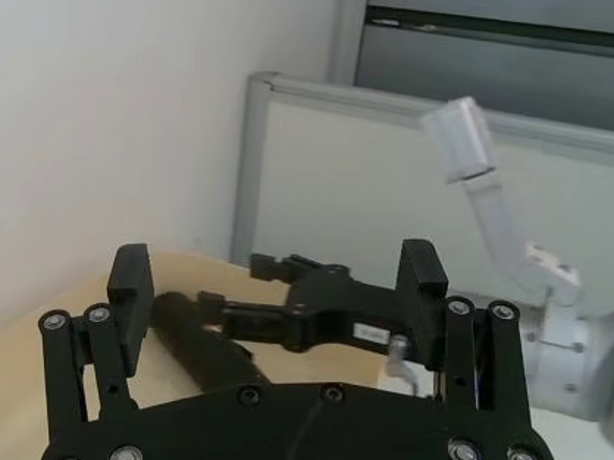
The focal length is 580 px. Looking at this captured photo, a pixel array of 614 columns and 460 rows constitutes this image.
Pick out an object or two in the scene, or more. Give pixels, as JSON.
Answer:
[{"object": "bag", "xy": [209, 351]}]

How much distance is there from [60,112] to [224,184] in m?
0.330

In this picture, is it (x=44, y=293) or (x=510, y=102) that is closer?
(x=44, y=293)

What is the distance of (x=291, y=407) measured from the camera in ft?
0.386

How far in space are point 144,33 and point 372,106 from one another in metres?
0.293

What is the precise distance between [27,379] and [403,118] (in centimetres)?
49.6

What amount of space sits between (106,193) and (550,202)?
0.505 metres

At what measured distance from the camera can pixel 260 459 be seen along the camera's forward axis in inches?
4.22

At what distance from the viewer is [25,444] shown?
17.86 inches

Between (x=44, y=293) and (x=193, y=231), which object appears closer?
(x=44, y=293)

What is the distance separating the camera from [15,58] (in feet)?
1.368

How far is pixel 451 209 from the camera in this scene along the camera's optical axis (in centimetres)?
72.5

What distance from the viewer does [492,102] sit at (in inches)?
39.88

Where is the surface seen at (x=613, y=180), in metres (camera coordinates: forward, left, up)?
(0.675, -0.343, 0.057)

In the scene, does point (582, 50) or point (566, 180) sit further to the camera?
point (582, 50)

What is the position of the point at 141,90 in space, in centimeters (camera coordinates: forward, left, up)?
(56.8, 16.7, 14.1)

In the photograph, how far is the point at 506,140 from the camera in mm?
687

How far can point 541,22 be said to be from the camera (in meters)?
0.959
